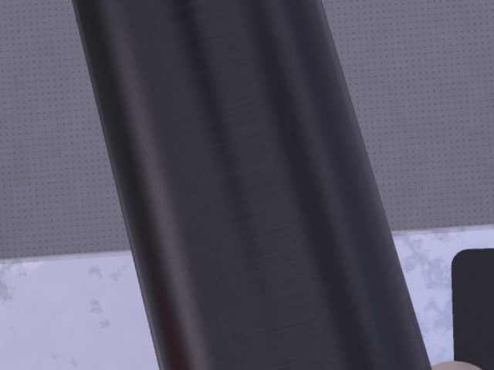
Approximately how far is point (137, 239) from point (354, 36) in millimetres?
1238

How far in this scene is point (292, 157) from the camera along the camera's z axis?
24.9cm

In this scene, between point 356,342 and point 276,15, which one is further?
point 276,15

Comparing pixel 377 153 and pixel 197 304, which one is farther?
pixel 377 153

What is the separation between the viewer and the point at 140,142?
0.842ft

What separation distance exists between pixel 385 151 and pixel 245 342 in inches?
49.13

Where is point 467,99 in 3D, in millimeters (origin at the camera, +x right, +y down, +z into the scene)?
(280, -108, 1471)

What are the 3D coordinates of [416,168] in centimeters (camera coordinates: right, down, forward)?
(21.5, -2.1, 147.1)

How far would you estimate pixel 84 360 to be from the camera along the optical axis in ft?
2.246

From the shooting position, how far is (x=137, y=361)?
0.685 metres

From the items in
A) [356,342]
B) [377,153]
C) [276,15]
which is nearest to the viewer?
[356,342]

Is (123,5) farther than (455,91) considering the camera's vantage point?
No

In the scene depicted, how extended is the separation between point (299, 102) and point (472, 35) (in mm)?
1260

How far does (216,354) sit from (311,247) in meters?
0.030

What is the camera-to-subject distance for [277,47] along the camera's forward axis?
0.257m

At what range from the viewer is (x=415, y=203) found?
1.471 meters

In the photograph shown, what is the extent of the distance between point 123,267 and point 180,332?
441mm

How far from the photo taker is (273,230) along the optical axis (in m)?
0.242

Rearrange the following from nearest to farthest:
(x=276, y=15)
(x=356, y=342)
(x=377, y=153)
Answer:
(x=356, y=342) → (x=276, y=15) → (x=377, y=153)

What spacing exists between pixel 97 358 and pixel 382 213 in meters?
0.445

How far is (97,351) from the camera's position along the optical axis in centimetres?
68.5

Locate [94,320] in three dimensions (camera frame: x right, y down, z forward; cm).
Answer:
(-9.0, 8.0, 68.5)

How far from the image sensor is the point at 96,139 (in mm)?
1471
